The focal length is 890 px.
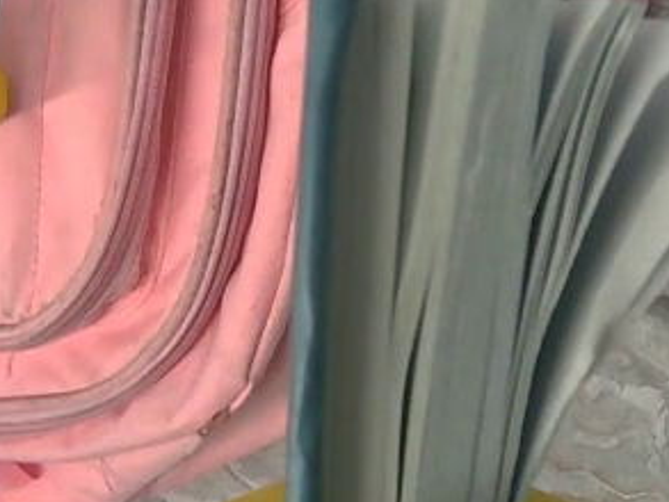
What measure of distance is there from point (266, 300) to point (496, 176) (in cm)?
22.0

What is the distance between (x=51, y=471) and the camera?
350mm

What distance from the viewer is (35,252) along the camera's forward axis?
11.31 inches

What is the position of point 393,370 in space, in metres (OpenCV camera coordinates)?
(0.004, 0.007, 0.056)

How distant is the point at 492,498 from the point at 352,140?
2.4 centimetres

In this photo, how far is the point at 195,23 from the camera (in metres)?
0.285

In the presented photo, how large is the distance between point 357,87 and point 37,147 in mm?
256

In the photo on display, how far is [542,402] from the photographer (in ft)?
0.190

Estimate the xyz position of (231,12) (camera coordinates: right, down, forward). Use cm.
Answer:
(-3.2, -7.6, 27.9)

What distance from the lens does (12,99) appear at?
11.73 inches

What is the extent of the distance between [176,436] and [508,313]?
0.252 meters

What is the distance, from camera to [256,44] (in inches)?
10.96

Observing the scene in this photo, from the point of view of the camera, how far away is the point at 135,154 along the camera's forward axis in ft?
0.907

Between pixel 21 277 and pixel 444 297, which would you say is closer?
pixel 444 297

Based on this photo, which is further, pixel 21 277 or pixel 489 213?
pixel 21 277

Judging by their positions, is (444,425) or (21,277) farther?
(21,277)

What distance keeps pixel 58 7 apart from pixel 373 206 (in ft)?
0.882

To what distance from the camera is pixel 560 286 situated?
5.7cm

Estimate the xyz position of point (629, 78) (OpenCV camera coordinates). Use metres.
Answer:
(0.019, -0.011, 0.056)

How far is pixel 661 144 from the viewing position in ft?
0.186
